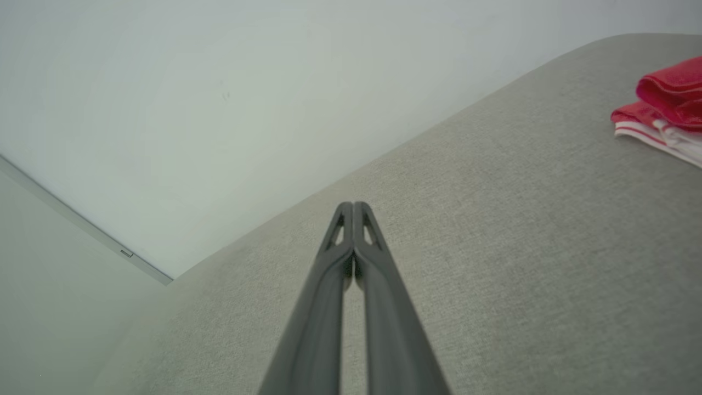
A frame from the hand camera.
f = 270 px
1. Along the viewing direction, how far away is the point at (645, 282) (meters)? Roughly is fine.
0.15
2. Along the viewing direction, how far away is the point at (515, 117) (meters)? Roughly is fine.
0.33
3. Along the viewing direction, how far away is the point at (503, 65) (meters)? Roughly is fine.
0.55
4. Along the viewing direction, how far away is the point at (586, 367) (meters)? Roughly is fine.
0.14
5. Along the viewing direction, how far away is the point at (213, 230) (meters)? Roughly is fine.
0.85
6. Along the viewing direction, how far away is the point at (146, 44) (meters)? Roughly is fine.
0.57
